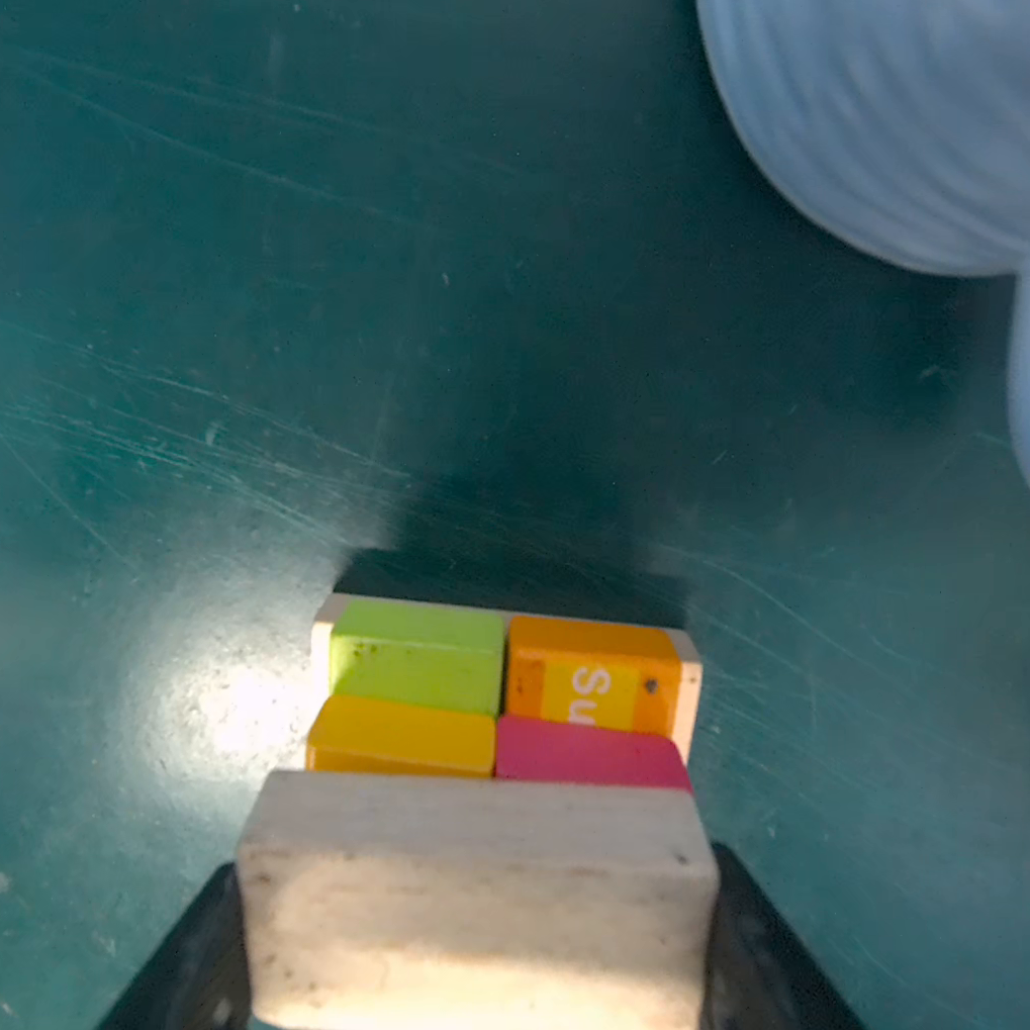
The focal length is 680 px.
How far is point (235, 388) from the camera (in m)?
0.135
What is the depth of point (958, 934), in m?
0.152
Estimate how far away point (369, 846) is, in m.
0.083
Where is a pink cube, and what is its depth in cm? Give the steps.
Position in the image: (544, 750)
Endpoints: (495, 745), (684, 766)
Size in pixels = sqrt((684 - 495)^2 + (766 - 745)^2) = 190 px
True size ≈ 3.0 cm
Distance from the camera = focal length * true size / size in pixels = 680 * 3.0 / 190 = 10.7 cm
